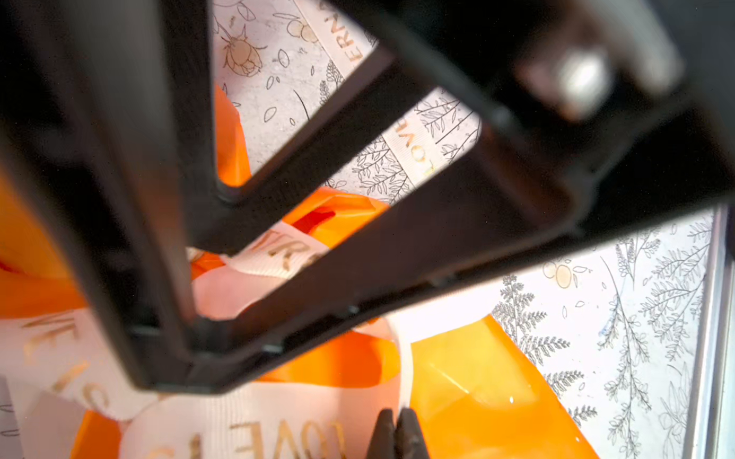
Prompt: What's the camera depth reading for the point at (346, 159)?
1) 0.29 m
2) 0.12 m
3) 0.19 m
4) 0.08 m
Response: 4) 0.08 m

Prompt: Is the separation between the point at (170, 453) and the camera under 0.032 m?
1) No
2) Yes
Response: 1) No

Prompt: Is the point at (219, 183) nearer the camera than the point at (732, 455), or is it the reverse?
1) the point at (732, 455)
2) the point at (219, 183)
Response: 2) the point at (219, 183)

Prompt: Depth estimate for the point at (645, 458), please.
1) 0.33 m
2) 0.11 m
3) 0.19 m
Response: 3) 0.19 m

